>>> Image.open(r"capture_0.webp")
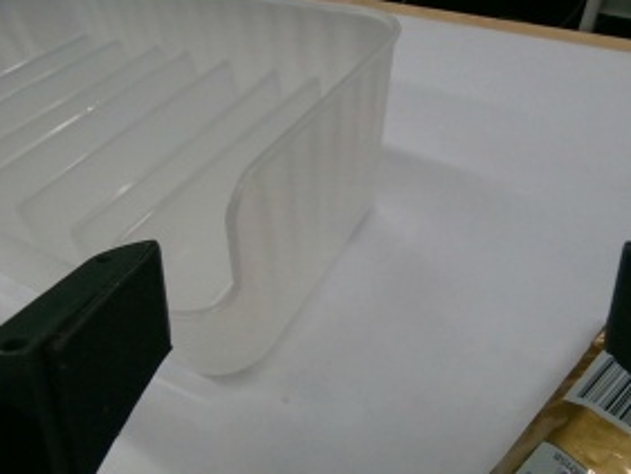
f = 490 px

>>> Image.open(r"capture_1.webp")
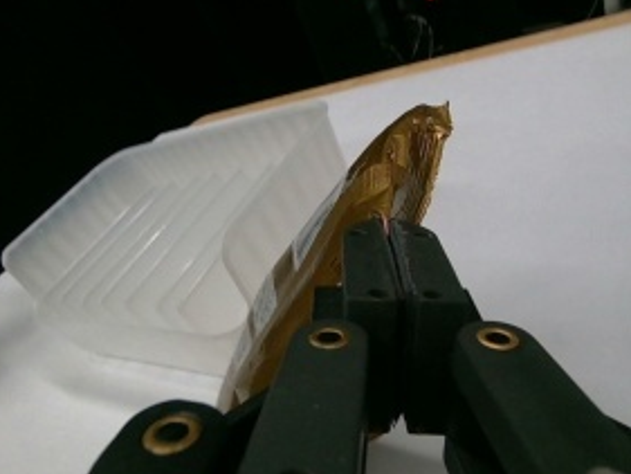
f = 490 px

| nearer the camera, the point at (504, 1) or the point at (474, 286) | point at (474, 286) |
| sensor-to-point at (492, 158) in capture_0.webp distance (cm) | 27.9 |
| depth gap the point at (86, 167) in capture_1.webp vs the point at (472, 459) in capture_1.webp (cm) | 129.1 |
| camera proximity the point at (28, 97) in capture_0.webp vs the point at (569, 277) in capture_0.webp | point at (569, 277) in capture_0.webp |
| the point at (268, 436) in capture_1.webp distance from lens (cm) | 5.4 |
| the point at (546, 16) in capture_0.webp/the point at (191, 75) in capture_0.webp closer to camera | point at (191, 75) in capture_0.webp |
